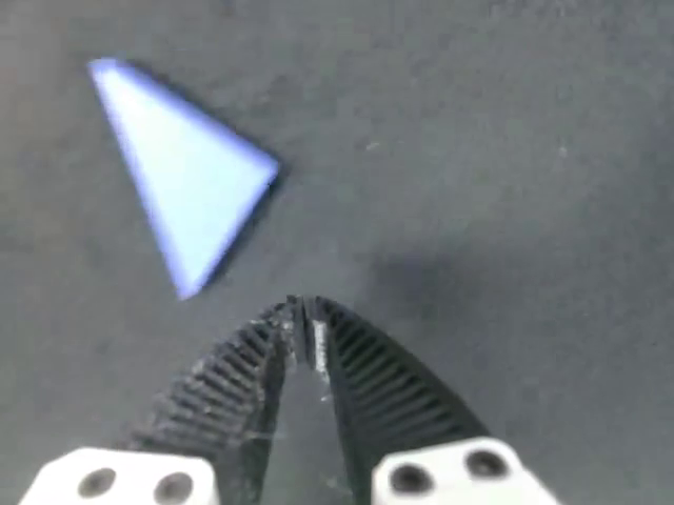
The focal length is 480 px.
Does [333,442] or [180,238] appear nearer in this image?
[180,238]

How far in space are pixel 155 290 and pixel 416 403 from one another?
94mm

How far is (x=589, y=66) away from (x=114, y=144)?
4.94 inches

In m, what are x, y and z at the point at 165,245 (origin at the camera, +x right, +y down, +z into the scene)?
(-0.049, 0.000, 0.143)

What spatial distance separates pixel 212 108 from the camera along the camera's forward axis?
126 mm

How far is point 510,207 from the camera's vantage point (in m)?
0.138

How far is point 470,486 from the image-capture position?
72mm

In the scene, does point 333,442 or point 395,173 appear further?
point 333,442

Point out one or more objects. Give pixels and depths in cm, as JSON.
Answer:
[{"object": "purple triangle", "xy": [185, 174], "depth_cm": 12.5}]

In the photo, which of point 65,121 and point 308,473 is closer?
point 65,121

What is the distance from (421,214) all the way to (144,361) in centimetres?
10.3

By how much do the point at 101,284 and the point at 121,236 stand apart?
1.9 cm

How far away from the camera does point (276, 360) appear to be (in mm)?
109

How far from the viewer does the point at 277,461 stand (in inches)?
7.10

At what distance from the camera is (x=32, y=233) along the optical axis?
14.1 cm

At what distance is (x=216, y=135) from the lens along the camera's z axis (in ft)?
0.402

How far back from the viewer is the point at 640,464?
0.181 m

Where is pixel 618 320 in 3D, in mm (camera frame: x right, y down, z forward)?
(92, 24, 153)
